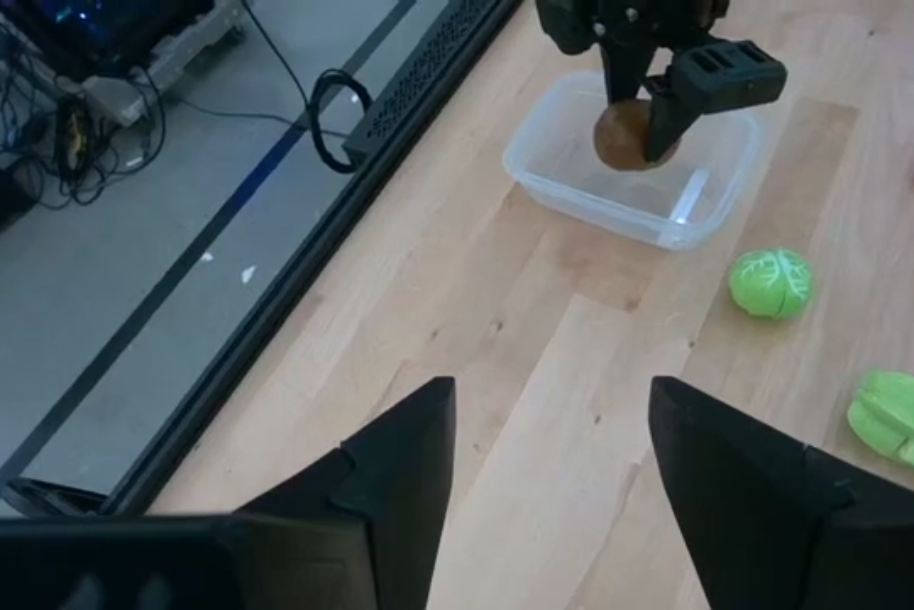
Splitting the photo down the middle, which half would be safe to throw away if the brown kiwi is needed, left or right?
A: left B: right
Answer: A
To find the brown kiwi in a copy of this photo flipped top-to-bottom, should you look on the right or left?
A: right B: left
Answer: A
